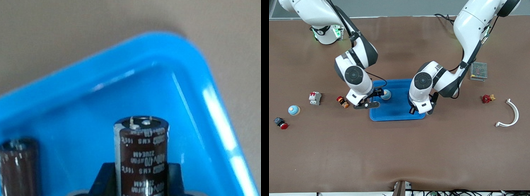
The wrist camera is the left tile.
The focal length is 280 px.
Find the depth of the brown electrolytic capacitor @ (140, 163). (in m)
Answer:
0.142
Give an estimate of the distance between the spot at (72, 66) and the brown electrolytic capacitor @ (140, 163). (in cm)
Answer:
8.1
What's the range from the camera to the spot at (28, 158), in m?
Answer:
0.216
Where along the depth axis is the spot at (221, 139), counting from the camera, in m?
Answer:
0.188
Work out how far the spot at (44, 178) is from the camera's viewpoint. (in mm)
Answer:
241
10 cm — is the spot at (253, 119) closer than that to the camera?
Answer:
No
